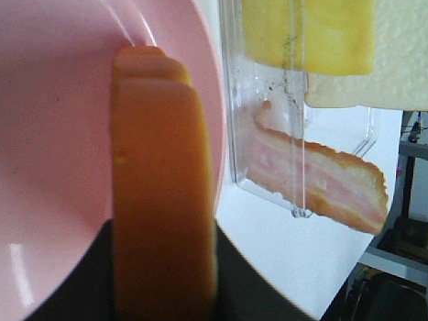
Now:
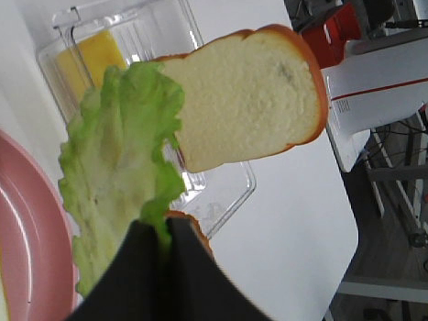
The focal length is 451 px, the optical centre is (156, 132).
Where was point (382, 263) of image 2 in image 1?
hidden
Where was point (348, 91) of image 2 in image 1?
hidden
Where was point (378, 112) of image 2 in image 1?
hidden
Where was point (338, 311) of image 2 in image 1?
hidden
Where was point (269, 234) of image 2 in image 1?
hidden
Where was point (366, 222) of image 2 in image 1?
hidden
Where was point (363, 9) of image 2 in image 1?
out of view
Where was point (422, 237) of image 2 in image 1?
hidden
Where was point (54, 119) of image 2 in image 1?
[210, 1]
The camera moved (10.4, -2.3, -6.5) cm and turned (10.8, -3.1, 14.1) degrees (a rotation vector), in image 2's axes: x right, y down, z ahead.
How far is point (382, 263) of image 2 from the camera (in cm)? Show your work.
Match in image 1: hidden, so can't triangulate
Depth by eye ~ 285.2 cm
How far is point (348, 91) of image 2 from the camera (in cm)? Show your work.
Match in image 1: hidden, so can't triangulate
Depth by eye ~ 171.2 cm
